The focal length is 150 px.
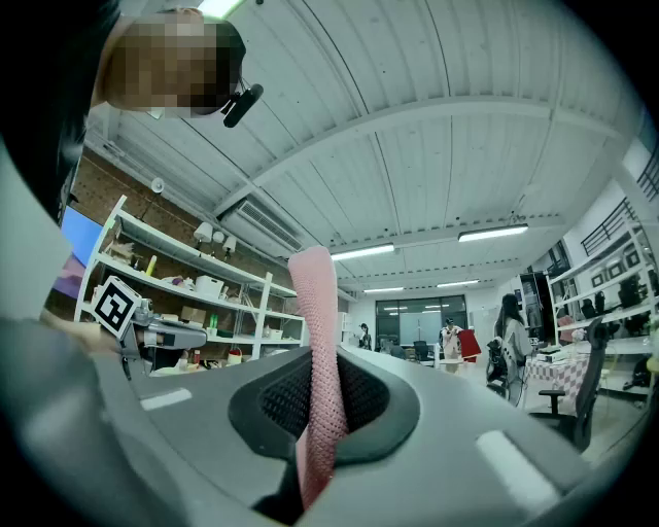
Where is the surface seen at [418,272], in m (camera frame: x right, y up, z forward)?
(2.476, -0.148, 3.960)

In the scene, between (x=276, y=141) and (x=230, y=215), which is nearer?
(x=276, y=141)

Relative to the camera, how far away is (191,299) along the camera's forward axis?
1736 mm

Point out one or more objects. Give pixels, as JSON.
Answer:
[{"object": "cloth", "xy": [317, 372]}]

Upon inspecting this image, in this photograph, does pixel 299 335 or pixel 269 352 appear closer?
pixel 269 352

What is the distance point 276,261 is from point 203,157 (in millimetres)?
2216

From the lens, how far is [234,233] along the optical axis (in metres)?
2.33

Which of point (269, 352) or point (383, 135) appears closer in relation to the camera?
point (383, 135)

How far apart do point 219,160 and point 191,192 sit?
1.07 metres

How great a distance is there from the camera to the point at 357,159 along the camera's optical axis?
4.703ft

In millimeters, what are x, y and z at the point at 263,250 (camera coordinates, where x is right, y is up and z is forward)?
(-1266, 312, 2847)

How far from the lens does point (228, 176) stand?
164.7 centimetres

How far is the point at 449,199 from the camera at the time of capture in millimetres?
1685

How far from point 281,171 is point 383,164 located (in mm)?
1079

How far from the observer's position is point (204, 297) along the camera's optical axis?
1433mm

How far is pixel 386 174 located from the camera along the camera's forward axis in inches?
61.10

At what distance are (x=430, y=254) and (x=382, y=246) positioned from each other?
1623mm

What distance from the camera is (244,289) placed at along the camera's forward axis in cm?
245.5
